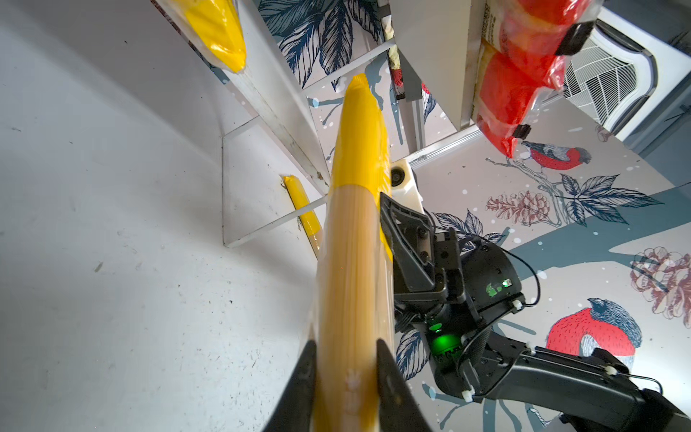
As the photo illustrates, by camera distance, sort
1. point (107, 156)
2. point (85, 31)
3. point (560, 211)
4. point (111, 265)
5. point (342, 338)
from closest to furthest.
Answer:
1. point (342, 338)
2. point (111, 265)
3. point (107, 156)
4. point (85, 31)
5. point (560, 211)

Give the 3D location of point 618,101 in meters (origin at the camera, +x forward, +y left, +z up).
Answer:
(1.851, -2.102, 0.780)

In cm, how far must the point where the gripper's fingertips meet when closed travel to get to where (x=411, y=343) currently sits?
76.0

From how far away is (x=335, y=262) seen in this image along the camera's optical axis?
10.4cm

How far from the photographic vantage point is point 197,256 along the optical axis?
0.277 meters

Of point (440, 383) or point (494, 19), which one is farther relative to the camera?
point (440, 383)

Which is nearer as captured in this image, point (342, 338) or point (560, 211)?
point (342, 338)

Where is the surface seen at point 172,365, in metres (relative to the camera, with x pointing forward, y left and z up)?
(0.207, 0.147, -0.124)

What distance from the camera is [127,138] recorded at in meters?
0.250

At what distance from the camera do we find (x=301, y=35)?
0.529 m

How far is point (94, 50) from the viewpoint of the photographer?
253mm

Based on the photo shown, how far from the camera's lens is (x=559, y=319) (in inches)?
25.11

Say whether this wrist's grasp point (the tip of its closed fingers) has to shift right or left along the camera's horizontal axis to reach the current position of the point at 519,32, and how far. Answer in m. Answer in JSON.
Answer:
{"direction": "right", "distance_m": 0.106}

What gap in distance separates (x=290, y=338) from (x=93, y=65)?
1.289 feet

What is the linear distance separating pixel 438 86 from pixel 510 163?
71.4cm

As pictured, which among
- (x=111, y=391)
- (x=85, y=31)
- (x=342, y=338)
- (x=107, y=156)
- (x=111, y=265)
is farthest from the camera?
(x=85, y=31)

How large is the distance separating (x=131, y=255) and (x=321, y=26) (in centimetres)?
53.5

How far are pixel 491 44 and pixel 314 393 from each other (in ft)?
0.781

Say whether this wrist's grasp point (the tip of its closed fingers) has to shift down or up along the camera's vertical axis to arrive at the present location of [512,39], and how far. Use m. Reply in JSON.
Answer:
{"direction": "up", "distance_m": 0.152}

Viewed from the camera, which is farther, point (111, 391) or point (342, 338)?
point (111, 391)

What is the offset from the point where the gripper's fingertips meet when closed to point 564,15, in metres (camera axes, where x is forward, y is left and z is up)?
(0.029, -0.113, 0.144)

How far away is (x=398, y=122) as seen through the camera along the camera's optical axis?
2.657ft

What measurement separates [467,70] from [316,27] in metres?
0.439

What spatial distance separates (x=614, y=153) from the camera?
28.71 inches

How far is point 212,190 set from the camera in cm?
34.6

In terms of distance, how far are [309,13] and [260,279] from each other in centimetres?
50.1

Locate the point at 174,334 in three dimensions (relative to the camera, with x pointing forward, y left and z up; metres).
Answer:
(0.219, 0.153, -0.104)
